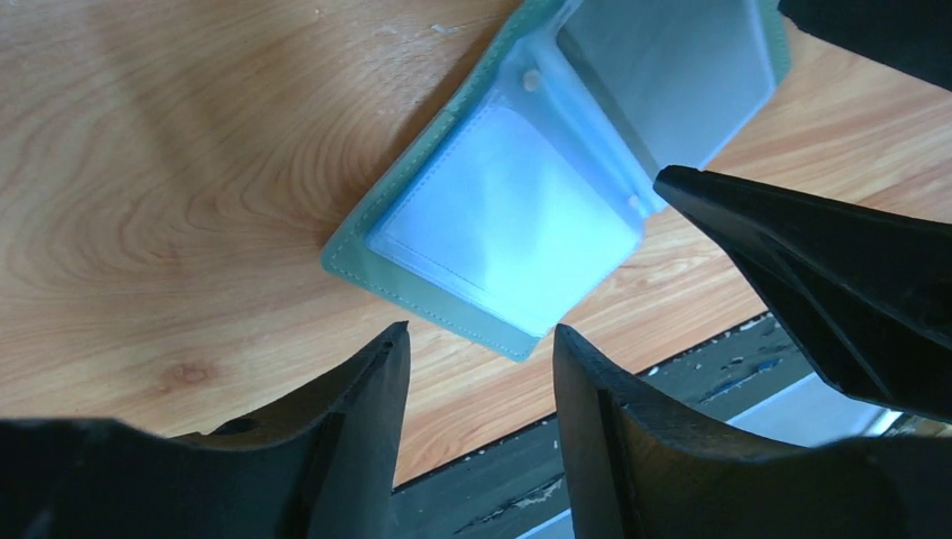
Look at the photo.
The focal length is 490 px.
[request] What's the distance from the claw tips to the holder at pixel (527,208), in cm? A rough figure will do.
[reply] 4
